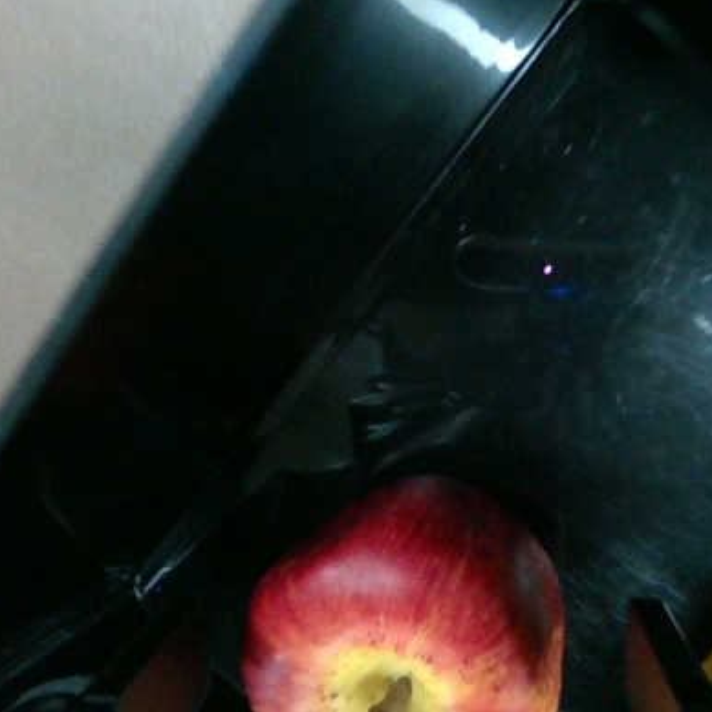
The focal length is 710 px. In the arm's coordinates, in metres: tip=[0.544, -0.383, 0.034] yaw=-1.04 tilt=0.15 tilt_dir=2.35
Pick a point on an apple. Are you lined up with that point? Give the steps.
Apple: at (405, 639)
Spot straight below the gripper: (417, 638)
Gap right in the picture: about 0.004 m
Gap up in the picture: about 0.015 m
Picture right, in the arm's axes = (cos(yaw), sin(yaw)) = (cos(-1.04), sin(-1.04)) = (0.506, -0.862)
Picture up, in the arm's axes = (-sin(yaw), cos(yaw)) = (0.862, 0.506)
Move = gap right * picture right + gap up * picture up = 0.004 * (0.506, -0.862) + 0.015 * (0.862, 0.506) = (0.015, 0.004) m
Target = tip + move = (0.544, -0.383) + (0.015, 0.004) = (0.559, -0.379) m
Distance to move = sqrt(0.015^2 + 0.004^2) = 0.016 m
Lined up (within 0.02 m)? 0.016 < 0.02, so yes
